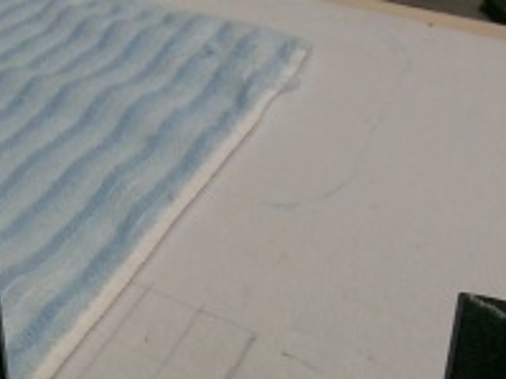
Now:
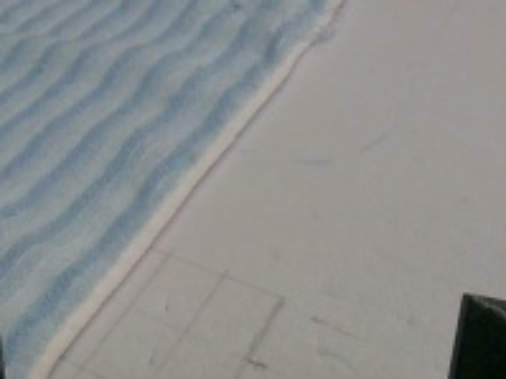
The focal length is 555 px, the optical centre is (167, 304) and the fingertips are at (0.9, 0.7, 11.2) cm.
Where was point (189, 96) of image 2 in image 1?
[166, 136]
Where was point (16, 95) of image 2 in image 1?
out of view
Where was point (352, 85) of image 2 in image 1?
[315, 134]
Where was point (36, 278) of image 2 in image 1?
[22, 308]
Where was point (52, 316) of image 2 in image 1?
[37, 346]
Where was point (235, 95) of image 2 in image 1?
[209, 137]
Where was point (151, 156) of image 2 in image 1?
[131, 193]
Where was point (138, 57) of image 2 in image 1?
[117, 95]
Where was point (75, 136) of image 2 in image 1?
[56, 169]
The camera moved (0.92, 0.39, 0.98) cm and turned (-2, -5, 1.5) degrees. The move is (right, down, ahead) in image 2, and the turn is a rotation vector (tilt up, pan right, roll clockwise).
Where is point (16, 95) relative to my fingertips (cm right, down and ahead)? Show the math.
In image 1: out of view, so can't triangulate
Depth by eye ≈ 24.5 cm
Right of the camera = (x − centre x) × depth ÷ focal length = (16 − 167) × 24.5 ÷ 555 = -6.7 cm
Down from the camera = (y − centre y) × depth ÷ focal length = (95 − 304) × 24.5 ÷ 555 = -9.2 cm
Offset = (right, down, depth) − fingertips = (-6.7, -9.2, 24.5) − (0.9, 0.7, 11.2) = (-7.6, -9.9, 13.3) cm
Between the fingers? no
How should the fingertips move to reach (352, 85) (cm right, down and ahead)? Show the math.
In image 1: (315, 134)
Lens distortion: small
With the camera's turn undone = (315, 134) rotated by (2, 5, -1.5) degrees = (365, 103)
Parallax in y = 103 − 85 = 18 px
Pixels from centre = 103 − 304 = -201 px
Depth = (focal length × move down − pixels from centre × move ahead) ÷ parallax = (555 × 0.39 − (-201) × 0.98) ÷ 18 = (216.45 − (-196.98)) ÷ 18 = 413.43 ÷ 18 = 23.0 cm
Right of the camera = (x − centre x) × depth ÷ focal length = (352 − 167) × 23.0 ÷ 555 = 7.7 cm
Down from the camera = (y − centre y) × depth ÷ focal length = (85 − 304) × 23.0 ÷ 555 = -9.1 cm
Offset = (right, down, depth) − fingertips = (7.7, -9.1, 23.0) − (0.9, 0.7, 11.2) = (6.8, -9.8, 11.8) cm
Between the fingers? no
